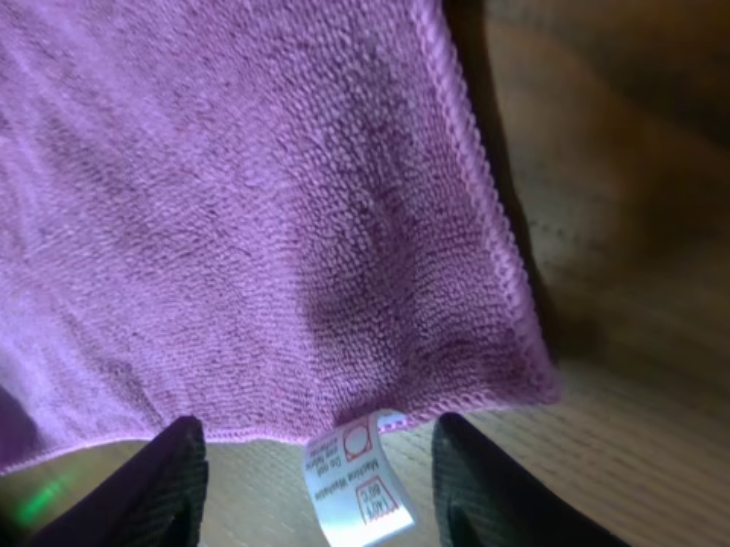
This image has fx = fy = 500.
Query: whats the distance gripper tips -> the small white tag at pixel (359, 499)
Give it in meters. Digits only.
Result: 0.012
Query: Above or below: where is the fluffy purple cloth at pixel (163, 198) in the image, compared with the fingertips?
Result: above
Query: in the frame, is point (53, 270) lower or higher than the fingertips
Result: higher
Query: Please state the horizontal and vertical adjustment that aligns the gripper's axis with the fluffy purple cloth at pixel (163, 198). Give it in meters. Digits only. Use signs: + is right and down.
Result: [-0.040, -0.035]
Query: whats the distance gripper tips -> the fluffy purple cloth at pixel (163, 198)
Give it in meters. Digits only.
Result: 0.076
